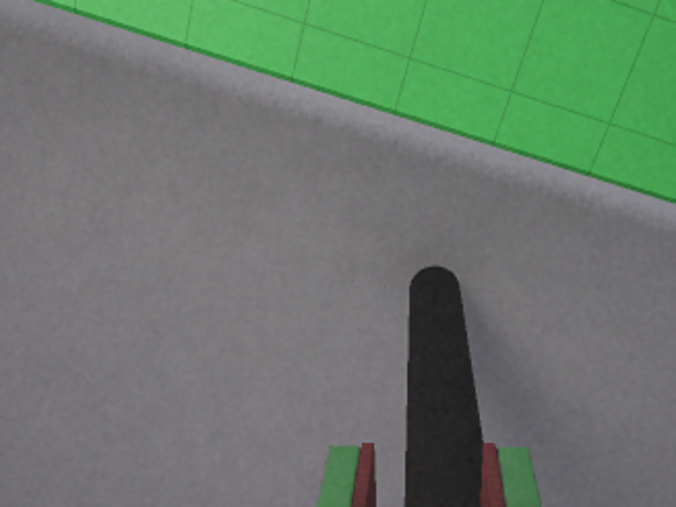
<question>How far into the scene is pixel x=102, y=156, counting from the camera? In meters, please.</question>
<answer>It's about 1.243 m away.</answer>
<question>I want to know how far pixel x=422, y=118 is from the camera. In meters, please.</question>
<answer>Looks like 0.245 m.</answer>
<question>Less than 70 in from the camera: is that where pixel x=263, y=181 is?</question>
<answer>yes</answer>
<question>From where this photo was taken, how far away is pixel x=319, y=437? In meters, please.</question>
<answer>Looks like 1.381 m.</answer>
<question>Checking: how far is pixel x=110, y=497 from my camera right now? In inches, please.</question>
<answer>The camera is 58.1 in from pixel x=110, y=497.</answer>
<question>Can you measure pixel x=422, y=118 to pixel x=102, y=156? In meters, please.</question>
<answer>About 1.084 m apart.</answer>
